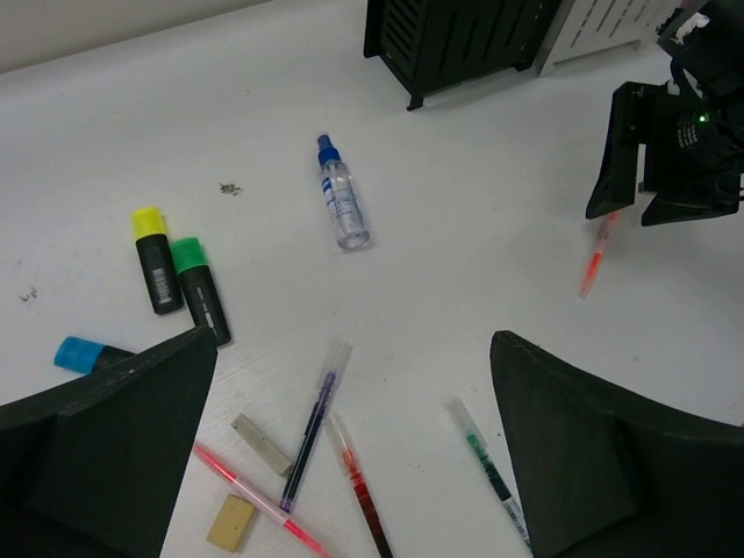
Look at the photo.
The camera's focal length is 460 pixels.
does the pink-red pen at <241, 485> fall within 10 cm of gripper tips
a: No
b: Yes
a
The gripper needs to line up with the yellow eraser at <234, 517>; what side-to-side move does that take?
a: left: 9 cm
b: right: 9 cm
a
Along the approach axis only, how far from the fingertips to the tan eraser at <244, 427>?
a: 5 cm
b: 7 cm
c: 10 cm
a
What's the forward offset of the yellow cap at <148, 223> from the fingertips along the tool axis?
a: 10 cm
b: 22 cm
b
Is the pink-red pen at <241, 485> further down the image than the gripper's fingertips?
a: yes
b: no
a
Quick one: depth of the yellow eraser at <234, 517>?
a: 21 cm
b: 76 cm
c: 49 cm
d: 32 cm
d
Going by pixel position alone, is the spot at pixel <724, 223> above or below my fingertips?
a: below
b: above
b
